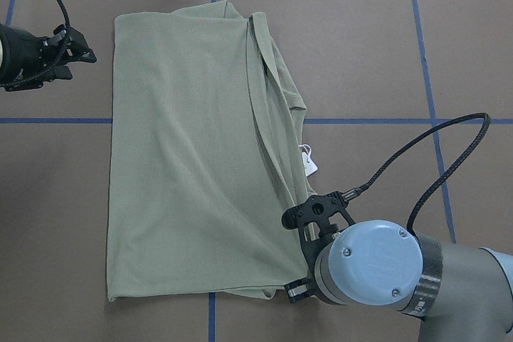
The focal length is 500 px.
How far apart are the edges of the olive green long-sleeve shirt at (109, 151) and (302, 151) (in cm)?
33.6
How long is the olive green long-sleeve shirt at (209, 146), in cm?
55.8
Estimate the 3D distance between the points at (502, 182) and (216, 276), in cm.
52.1
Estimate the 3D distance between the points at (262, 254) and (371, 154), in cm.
27.4
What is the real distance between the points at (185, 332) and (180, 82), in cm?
44.2
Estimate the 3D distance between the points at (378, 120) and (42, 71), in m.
0.577
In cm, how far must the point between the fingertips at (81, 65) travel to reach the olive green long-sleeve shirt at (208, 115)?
23.4
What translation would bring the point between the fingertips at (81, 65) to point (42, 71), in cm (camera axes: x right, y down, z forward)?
-1.6, 3.7, -12.3
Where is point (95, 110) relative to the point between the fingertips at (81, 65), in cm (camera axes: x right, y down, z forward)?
-1.1, 5.3, 12.8
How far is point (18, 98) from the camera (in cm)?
90.7
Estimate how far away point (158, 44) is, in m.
0.924
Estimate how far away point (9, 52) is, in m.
0.599
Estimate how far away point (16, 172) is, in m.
0.859
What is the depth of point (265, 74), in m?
0.925
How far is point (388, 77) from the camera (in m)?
0.935
